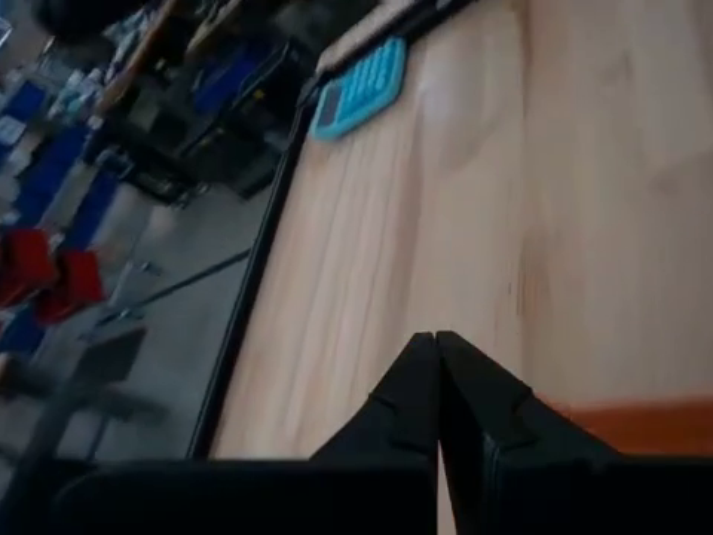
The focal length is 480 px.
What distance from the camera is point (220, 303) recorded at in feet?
9.228

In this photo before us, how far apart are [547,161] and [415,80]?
0.280 meters

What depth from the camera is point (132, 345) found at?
3.567 meters

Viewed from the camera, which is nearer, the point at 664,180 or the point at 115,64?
the point at 664,180

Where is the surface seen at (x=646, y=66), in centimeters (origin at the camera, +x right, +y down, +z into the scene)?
(21.7, -15.1, 34.6)

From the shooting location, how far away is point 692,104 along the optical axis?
0.997ft

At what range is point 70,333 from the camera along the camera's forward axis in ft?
12.868

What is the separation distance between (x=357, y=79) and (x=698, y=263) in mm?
519

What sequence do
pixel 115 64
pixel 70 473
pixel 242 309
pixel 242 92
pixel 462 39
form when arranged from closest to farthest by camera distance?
1. pixel 462 39
2. pixel 242 309
3. pixel 70 473
4. pixel 242 92
5. pixel 115 64

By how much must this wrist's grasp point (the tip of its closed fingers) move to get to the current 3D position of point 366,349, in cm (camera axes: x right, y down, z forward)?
(-0.7, 5.4, 32.5)

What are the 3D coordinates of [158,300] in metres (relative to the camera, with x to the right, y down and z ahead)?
(-1.473, 0.251, 3.663)

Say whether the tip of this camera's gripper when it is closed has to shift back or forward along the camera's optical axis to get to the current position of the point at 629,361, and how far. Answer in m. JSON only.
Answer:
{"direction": "forward", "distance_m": 0.152}

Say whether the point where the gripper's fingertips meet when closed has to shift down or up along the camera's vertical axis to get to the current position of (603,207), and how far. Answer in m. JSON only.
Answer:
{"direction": "up", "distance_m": 0.061}

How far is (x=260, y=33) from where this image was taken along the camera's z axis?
10.330 ft

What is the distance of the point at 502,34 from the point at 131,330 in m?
3.808

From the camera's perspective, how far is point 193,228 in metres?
3.849

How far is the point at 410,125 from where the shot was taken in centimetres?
55.8

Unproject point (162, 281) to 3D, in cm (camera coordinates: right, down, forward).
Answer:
(-148.7, 11.0, 378.3)

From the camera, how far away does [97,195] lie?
4310 mm

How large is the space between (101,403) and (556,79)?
2.849 meters

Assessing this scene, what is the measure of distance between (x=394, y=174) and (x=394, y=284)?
14.9 centimetres

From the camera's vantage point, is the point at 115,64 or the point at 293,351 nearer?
the point at 293,351

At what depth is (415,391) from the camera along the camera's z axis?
74 millimetres

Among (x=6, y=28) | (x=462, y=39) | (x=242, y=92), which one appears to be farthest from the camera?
(x=6, y=28)

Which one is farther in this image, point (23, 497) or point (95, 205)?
point (95, 205)

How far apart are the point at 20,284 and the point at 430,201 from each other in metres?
3.613

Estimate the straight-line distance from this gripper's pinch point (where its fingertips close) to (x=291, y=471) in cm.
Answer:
7.7
